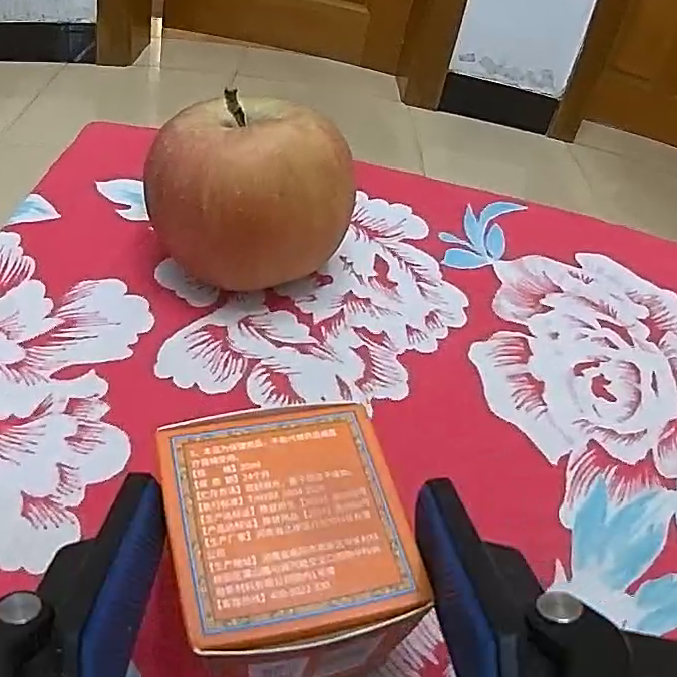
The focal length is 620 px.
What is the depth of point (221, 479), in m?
0.11
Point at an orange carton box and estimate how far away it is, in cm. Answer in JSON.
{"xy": [293, 542], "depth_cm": 10.6}
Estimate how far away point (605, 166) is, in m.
1.63
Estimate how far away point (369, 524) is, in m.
0.11
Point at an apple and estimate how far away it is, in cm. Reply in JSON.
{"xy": [250, 196], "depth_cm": 17.7}
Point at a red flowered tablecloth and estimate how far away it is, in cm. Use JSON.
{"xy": [604, 371], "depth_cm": 21.5}
